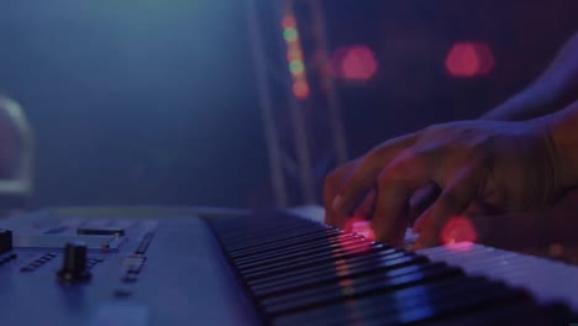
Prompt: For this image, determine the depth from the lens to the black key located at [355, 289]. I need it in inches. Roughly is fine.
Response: 15

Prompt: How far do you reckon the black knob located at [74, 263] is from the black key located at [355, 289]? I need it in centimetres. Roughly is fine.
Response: 14

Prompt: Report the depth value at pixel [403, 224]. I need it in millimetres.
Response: 497

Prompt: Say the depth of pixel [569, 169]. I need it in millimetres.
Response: 493

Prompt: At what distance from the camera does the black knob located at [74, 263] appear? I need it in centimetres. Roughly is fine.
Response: 42

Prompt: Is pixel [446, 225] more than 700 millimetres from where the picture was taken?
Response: No

